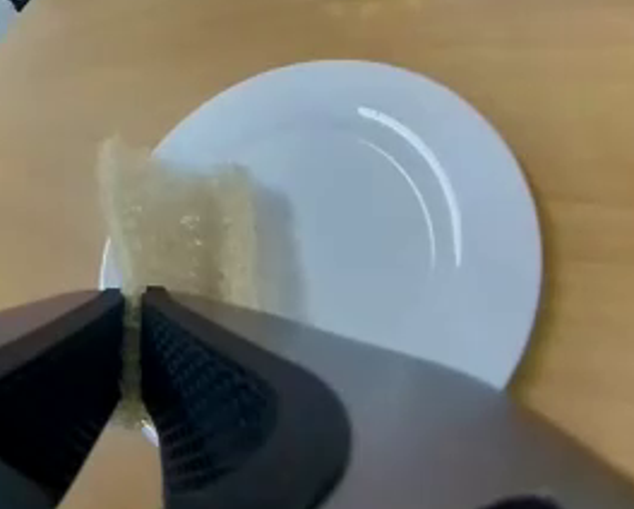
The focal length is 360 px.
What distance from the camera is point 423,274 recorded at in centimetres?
12.4

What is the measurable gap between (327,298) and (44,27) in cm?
47.5

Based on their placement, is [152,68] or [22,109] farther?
[22,109]

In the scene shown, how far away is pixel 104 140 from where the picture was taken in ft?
0.618

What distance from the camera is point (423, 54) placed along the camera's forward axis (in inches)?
5.96

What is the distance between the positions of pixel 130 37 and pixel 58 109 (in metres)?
0.086

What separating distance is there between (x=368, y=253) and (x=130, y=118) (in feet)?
0.518

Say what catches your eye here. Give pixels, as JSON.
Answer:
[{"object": "sponge", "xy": [178, 219]}]

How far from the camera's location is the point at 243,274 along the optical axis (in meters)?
0.143

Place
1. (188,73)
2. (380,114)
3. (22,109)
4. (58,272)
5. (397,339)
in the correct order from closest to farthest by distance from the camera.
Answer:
1. (397,339)
2. (380,114)
3. (58,272)
4. (188,73)
5. (22,109)

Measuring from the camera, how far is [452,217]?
0.412 feet

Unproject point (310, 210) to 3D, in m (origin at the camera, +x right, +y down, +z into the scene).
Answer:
(-0.002, -0.016, 0.142)

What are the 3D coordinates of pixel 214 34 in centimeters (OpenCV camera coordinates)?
(-5.4, -13.2, 19.1)

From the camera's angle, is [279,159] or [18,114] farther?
[18,114]

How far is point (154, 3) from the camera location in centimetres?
22.7

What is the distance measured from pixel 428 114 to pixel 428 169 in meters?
0.022

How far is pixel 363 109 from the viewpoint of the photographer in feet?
0.476

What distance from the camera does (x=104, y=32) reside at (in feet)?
0.787
